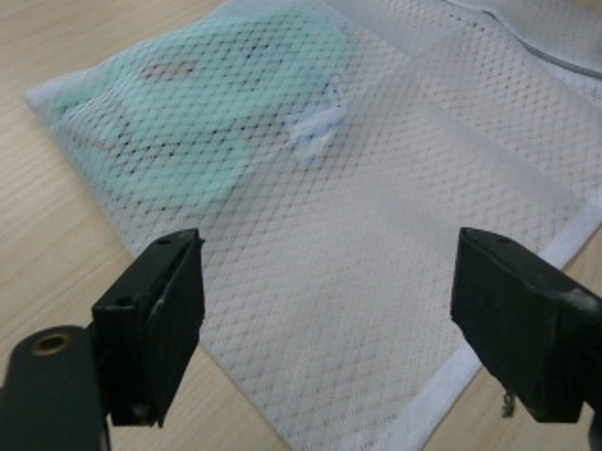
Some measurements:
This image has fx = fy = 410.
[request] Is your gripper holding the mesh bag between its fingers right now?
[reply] No
[request] What's the difference between how far the spot near [209, 121] is and how far the surface at [232, 258] is from the camera (cm)? Roughly is fine.
[reply] 4
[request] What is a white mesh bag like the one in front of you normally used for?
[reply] It is normally used to hold and protect delicate clothes in the washing machine.
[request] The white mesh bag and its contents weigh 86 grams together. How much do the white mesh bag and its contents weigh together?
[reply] 86 grams
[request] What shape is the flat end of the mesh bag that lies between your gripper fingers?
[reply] A square corner
[request] How far is the surface at [365, 322] from where the picture was taken (cm)? Roughly is fine.
[reply] 18
[request] Any idea how far the spot near [209, 121] is from the surface at [480, 27] (cm)? Roughly is fine.
[reply] 23
